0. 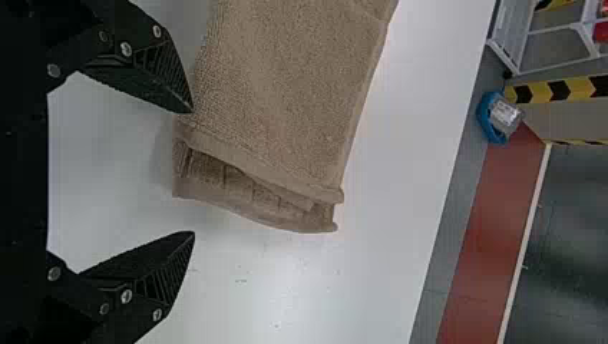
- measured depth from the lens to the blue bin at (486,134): 1967 millimeters
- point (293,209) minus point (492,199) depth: -1822 millimeters
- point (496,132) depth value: 1964 millimeters
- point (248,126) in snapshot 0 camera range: 246 millimeters
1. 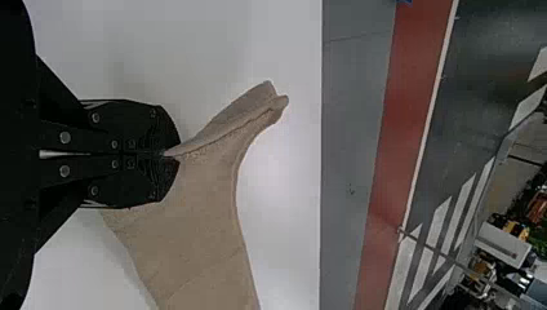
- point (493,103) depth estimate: 4124 millimeters
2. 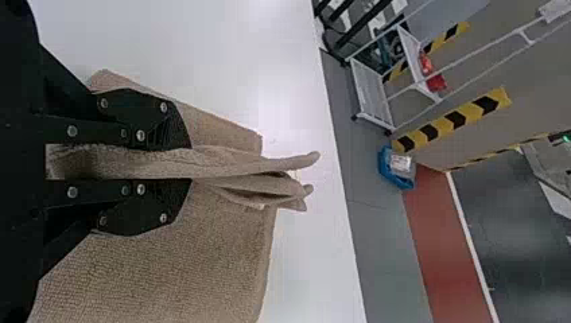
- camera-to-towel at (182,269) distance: 231 millimeters
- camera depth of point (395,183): 2057 millimeters
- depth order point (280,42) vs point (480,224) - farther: point (480,224)
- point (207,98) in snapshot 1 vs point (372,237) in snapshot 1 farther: point (372,237) in snapshot 1
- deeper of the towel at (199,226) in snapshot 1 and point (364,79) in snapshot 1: point (364,79) in snapshot 1
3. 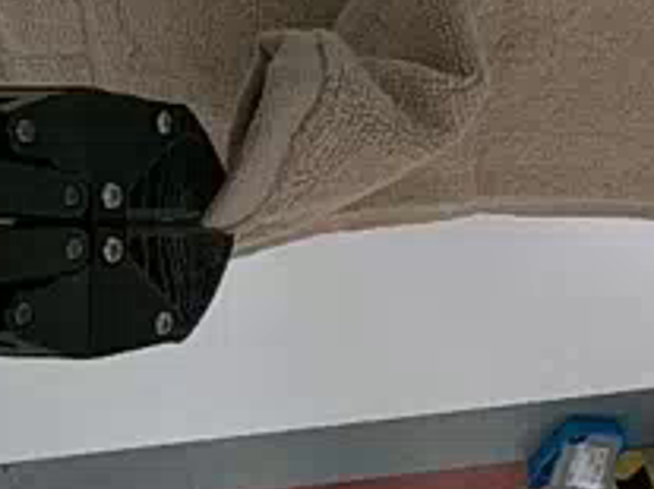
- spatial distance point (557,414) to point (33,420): 1773 millimeters
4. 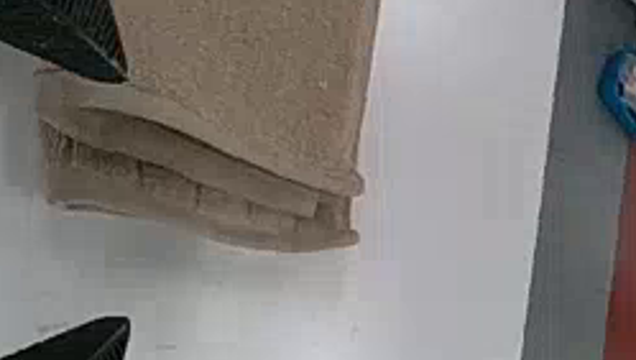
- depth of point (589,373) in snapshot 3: 475 millimeters
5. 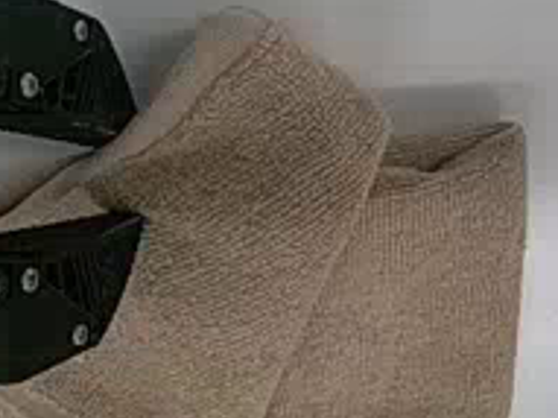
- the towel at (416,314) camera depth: 253 millimeters
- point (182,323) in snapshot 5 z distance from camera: 222 millimeters
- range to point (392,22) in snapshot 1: 1880 millimeters
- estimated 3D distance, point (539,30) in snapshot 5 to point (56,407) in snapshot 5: 226 millimeters
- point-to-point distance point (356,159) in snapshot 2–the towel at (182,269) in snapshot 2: 1757 millimeters
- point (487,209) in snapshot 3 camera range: 349 millimeters
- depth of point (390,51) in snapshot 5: 218 millimeters
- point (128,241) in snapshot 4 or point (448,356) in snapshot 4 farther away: point (448,356) in snapshot 4
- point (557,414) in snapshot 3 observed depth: 1966 millimeters
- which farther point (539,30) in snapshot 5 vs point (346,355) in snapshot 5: point (346,355) in snapshot 5
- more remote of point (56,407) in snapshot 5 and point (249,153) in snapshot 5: point (56,407) in snapshot 5
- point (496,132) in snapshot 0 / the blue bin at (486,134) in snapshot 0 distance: 63 millimeters
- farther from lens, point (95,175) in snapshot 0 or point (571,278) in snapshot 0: point (571,278) in snapshot 0
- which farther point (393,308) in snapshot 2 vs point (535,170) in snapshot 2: point (535,170) in snapshot 2
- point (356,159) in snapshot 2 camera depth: 1908 millimeters
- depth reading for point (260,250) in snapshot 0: 288 millimeters
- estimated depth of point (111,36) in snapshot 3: 294 millimeters
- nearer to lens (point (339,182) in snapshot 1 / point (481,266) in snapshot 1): point (339,182) in snapshot 1
